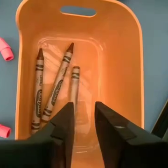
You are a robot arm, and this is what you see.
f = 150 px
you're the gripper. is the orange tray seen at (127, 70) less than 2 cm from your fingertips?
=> Nope.
